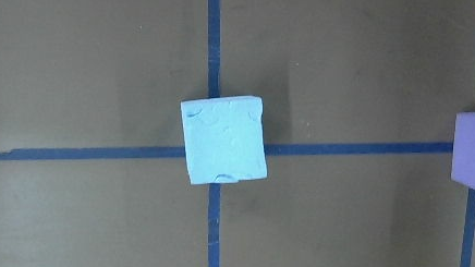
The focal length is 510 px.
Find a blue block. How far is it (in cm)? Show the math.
Location: (223, 143)
Opposite edges: (221, 99), (228, 182)
Size in pixels = √((228 − 221)² + (182 − 99)²) = 83 px
Real size ≈ 6.4 cm
Distance = focal length × real size ÷ size in pixels = 510 × 6.4 ÷ 83 = 39.3 cm
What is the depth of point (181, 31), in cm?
42.2
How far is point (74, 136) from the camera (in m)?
0.44
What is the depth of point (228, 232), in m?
0.46
